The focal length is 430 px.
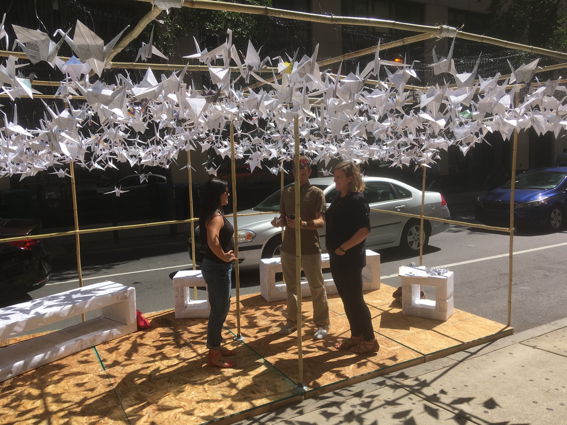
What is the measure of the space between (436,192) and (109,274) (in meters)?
7.17

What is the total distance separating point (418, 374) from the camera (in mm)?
4078

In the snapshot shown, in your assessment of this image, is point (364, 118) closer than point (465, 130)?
No

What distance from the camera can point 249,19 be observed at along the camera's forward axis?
9969mm

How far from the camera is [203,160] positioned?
14.9 m

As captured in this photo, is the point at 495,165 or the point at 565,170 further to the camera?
the point at 495,165

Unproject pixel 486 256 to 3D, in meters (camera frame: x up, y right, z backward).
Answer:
(-0.95, 4.35, -9.22)

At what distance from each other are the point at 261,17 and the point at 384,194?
4706 mm

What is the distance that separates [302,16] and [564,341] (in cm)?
437

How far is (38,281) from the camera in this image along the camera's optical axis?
6.46 m

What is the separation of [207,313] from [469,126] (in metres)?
3.86

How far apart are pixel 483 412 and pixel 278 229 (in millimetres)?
4584

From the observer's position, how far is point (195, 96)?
306 centimetres

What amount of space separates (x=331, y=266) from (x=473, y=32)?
57.1 ft

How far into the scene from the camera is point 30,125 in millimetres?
6176

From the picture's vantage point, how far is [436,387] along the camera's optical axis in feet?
12.5

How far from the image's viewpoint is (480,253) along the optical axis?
955cm

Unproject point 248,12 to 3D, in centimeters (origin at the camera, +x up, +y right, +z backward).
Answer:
(154, -27, -332)

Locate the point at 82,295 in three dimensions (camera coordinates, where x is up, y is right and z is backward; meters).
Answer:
(-0.92, -2.22, -4.76)

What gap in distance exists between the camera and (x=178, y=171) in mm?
15555

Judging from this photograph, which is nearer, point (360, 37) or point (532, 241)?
point (360, 37)

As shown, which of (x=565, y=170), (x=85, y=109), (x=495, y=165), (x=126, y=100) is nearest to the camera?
(x=126, y=100)

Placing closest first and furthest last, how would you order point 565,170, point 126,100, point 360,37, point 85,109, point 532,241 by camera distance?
point 126,100
point 85,109
point 360,37
point 532,241
point 565,170
